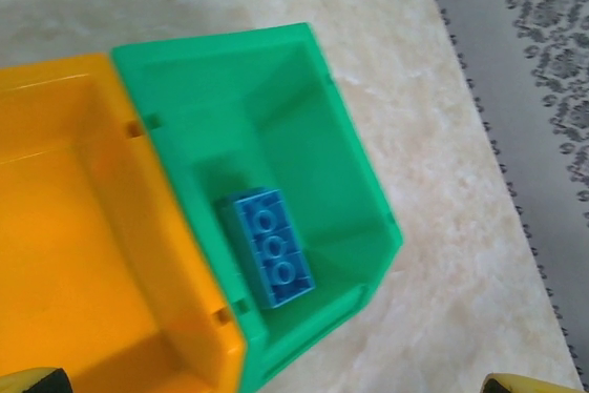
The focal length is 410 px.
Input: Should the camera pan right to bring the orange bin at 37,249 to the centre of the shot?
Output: no
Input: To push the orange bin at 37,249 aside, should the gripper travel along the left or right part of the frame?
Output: left
